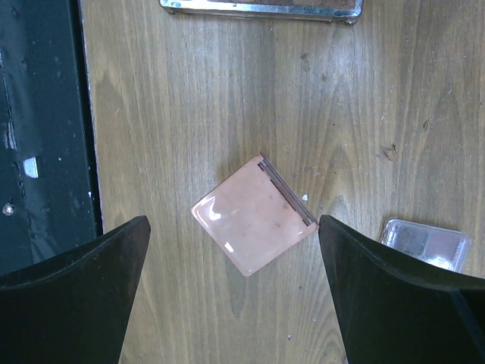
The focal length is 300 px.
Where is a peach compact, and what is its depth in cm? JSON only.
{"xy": [250, 227], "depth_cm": 21.3}
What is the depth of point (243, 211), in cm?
21.1
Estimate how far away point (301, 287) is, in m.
0.228
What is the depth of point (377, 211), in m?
0.209
